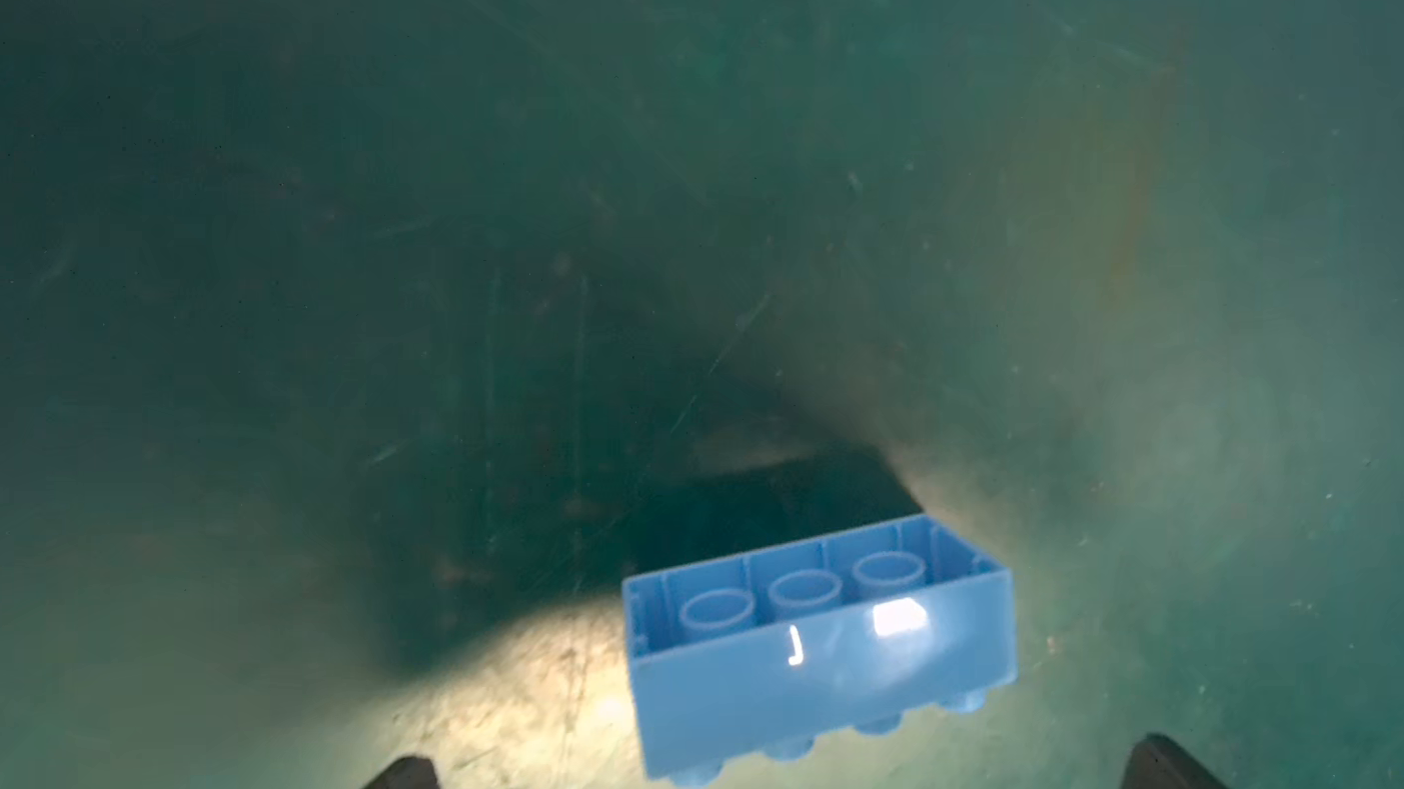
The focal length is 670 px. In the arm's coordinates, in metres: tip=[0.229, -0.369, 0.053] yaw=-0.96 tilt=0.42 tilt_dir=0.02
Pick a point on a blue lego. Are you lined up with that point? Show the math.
Blue lego: pixel (793, 641)
Going straight down, the gripper lands at: (745, 727)
Offset right in the image ≈ 0.008 m
Offset up in the image ≈ 0.011 m
Image right, in the arm's axes = (cos(yaw), sin(yaw)) = (cos(-0.96), sin(-0.96)) = (0.574, -0.819)
Image up, in the arm's axes = (-sin(yaw), cos(yaw)) = (0.819, 0.574)
Move = offset right * image right + offset up * image up = 0.008 * (0.574, -0.819) + 0.011 * (0.819, 0.574) = (0.014, 0.000) m
New position = tip + move = (0.229, -0.369) + (0.014, 0.000) = (0.243, -0.369) m
Distance to move = sqrt(0.014^2 + 0.000^2) = 0.014 m
Lined up (within 0.02 m)? 0.014 < 0.02, so yes
